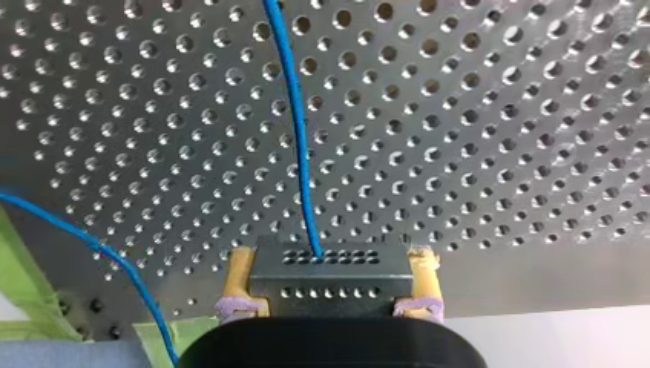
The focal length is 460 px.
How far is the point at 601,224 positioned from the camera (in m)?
0.28

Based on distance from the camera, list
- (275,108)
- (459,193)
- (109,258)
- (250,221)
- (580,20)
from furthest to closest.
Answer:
(109,258) > (250,221) > (459,193) > (275,108) > (580,20)

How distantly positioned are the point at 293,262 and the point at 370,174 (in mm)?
166

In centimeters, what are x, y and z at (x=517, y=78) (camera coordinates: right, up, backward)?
(9.6, 6.0, -23.4)

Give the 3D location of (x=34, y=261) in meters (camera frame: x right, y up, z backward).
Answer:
(-0.207, -0.045, -0.327)

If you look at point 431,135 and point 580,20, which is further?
point 431,135

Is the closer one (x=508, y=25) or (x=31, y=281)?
(x=508, y=25)

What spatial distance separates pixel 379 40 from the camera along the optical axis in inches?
9.00

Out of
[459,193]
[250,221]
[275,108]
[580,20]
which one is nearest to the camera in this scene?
[580,20]

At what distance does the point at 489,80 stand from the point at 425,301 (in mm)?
163

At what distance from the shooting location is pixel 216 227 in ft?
1.00

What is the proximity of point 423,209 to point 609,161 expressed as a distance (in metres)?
0.10

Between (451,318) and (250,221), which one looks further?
(451,318)

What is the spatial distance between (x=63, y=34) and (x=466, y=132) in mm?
217

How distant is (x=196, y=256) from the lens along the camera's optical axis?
1.049ft

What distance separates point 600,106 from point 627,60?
0.02 m

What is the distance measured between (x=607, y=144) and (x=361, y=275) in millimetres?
204

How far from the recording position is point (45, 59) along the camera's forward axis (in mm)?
245

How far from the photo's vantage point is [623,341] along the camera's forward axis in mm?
334

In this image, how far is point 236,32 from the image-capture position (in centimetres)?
23.1

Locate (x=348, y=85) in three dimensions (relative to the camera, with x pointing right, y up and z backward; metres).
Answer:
(0.011, 0.059, -0.242)

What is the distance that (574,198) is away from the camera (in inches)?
10.62

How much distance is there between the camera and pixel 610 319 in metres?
0.32
